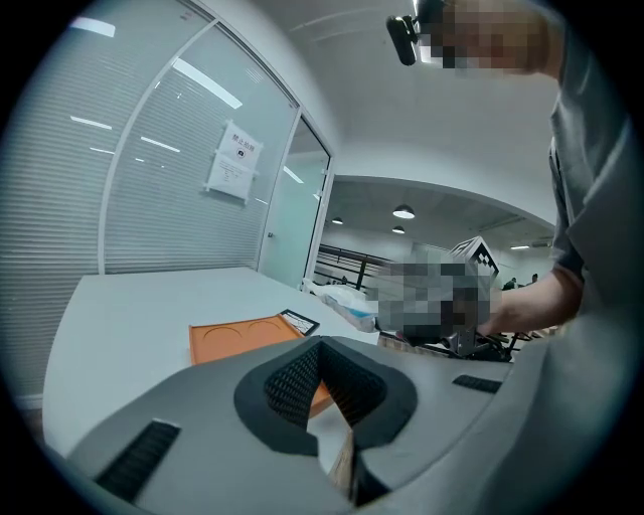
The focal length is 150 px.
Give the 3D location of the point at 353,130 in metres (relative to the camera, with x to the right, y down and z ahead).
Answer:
(0.525, -2.147, 2.093)

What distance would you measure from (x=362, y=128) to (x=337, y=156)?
0.719 meters

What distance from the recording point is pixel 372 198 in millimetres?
4830

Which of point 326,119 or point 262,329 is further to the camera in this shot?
point 326,119

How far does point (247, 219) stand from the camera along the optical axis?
1.096 meters

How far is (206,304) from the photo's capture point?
480 millimetres

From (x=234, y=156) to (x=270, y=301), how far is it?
0.967 metres

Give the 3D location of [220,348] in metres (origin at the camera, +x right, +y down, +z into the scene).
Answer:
(-0.205, 0.185, 0.245)

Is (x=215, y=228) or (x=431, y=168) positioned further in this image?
(x=431, y=168)

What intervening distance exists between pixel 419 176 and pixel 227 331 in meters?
2.440

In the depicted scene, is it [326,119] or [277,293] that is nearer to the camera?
[277,293]

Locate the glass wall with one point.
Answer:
[151, 200]

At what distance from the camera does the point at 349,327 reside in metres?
0.571

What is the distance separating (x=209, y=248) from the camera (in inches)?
34.45

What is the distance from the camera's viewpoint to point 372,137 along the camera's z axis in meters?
1.968

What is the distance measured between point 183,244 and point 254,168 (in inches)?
28.75

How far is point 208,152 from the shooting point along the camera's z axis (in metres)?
0.680

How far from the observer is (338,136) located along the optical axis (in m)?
1.966

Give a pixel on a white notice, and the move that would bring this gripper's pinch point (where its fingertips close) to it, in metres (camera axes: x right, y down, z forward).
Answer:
(232,166), offset (-0.611, -0.666, 0.735)
